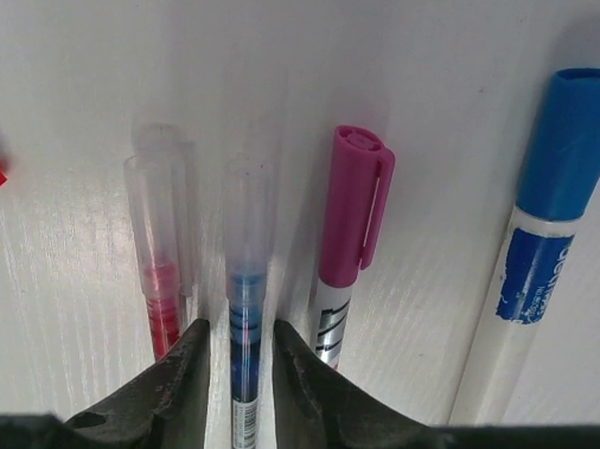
Starting above the pink pen at (344, 261), does the gripper need to move left in the image to reach the blue pen at (243, 301)?
(A) no
(B) yes
B
Is the left half of the image free of the red pen at (163, 296)?
(A) no
(B) yes
A
Gust hitting the red pen at (163, 296) on its outward-facing side: would it move right or left in the photo?
(A) right
(B) left
A
